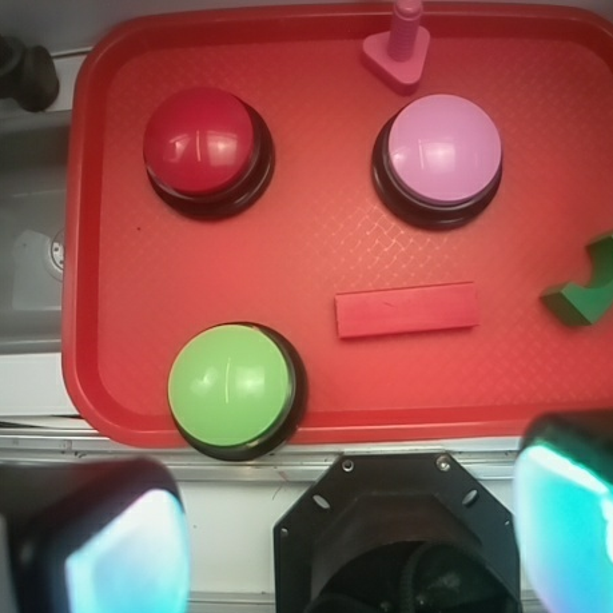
In real life, the red block is about 3.6 inches long.
From the pink bolt at (401, 51) to the green button at (230, 387) it is 9.7 inches.
Of the two, the pink bolt and the green button at (230, 387), the farther is the pink bolt.
From the lens, the red button at (206, 147) is about 10.6 inches away.
The picture puts the red block at a depth of 11.2 inches.
From the viewpoint of this photo, the tray is 11.6 inches away.
